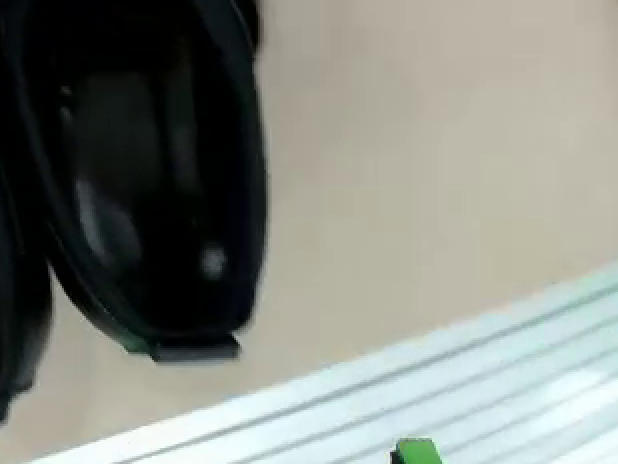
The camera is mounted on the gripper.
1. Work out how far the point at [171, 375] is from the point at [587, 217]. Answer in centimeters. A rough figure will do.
about 22 cm
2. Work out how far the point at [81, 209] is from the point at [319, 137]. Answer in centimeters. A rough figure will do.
about 13 cm
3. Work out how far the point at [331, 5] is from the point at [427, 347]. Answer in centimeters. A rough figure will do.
about 31 cm
